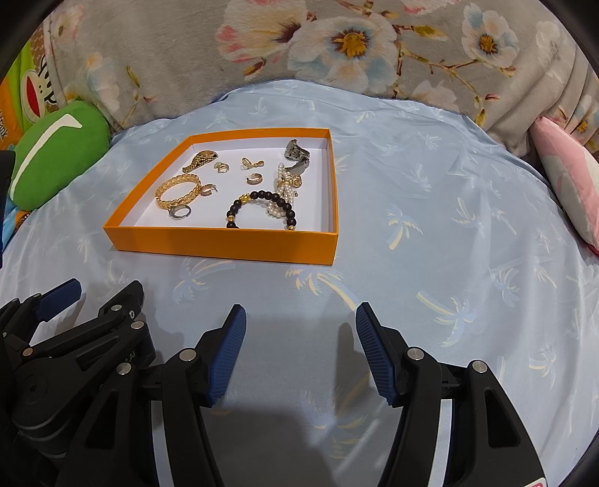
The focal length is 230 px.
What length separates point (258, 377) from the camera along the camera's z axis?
113 millimetres

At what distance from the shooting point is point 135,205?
19.8 cm

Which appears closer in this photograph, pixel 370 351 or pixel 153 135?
pixel 370 351

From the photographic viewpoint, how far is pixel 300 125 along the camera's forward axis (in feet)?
1.080

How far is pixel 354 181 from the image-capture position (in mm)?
244

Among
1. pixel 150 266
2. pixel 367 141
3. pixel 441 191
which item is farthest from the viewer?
pixel 367 141

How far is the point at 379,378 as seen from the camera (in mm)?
77

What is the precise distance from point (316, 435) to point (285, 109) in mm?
421

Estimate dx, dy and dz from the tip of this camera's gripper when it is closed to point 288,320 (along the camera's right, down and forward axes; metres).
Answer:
(-0.009, 0.005, 0.009)

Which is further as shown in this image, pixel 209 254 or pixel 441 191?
pixel 441 191

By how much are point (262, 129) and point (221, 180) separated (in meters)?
0.099

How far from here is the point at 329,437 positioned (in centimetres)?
8.9

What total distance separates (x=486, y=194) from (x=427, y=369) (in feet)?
1.022

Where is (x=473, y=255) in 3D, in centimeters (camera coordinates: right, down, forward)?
(15.6, 0.3, 16.8)

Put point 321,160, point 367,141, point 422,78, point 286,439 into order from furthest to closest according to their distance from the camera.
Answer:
point 422,78, point 367,141, point 321,160, point 286,439

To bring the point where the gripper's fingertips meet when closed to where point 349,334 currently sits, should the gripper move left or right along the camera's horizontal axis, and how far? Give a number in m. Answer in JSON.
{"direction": "right", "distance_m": 0.028}

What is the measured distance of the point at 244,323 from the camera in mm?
113

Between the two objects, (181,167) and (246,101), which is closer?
(181,167)

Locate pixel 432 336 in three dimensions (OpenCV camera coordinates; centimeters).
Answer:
(8.4, 5.4, 12.5)

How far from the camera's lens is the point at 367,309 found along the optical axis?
0.349ft

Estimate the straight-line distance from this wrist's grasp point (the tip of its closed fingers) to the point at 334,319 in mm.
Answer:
22

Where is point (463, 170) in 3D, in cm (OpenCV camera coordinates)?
(23.5, -11.8, 26.0)

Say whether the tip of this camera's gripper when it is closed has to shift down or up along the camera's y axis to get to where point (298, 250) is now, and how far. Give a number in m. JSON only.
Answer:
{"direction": "up", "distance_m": 0.037}

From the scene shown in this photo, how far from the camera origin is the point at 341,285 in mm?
155

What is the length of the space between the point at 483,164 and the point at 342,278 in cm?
38.6

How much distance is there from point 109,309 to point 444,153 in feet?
1.364

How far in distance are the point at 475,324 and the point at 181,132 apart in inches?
19.51
